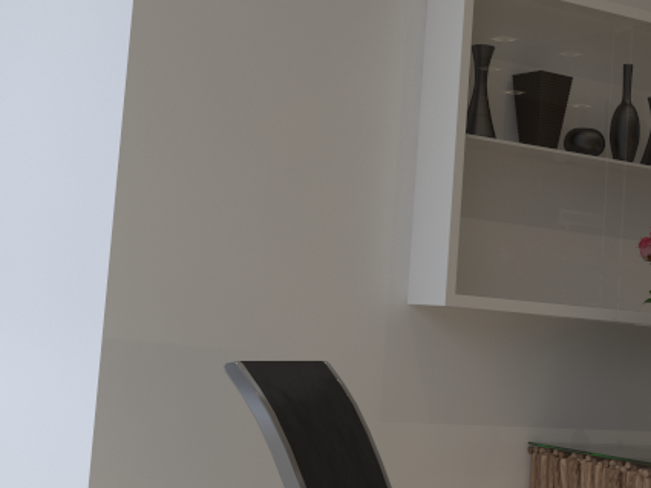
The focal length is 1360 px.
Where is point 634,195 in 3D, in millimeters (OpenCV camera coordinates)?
(900, -144, 3975)

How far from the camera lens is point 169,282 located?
11.0 feet

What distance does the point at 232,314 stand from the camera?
3444 mm

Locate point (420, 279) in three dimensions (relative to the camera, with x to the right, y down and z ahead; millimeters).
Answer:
(257, 94, 3697)

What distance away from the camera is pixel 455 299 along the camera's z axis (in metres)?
3.62

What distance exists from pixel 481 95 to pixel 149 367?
1160mm

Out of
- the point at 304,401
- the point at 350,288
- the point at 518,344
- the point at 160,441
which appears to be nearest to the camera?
the point at 304,401

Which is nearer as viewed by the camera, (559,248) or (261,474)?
(261,474)

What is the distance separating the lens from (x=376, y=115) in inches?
145

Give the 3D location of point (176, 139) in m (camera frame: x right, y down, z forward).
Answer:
(-0.37, -0.26, 3.37)

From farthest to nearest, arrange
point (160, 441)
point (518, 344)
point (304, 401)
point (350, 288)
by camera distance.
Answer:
point (518, 344) > point (350, 288) > point (160, 441) > point (304, 401)

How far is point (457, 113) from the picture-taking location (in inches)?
143

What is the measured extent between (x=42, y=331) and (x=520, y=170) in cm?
136

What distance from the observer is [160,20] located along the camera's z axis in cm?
334

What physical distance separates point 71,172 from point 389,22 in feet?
3.15

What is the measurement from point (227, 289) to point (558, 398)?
115 cm

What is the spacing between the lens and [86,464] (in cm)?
326

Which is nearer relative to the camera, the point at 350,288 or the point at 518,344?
the point at 350,288

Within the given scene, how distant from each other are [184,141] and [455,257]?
2.60ft

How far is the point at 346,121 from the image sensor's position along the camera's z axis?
3.64 m

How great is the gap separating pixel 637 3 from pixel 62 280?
6.55 ft

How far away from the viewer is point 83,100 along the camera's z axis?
3512 millimetres

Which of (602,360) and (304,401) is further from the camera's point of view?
(602,360)
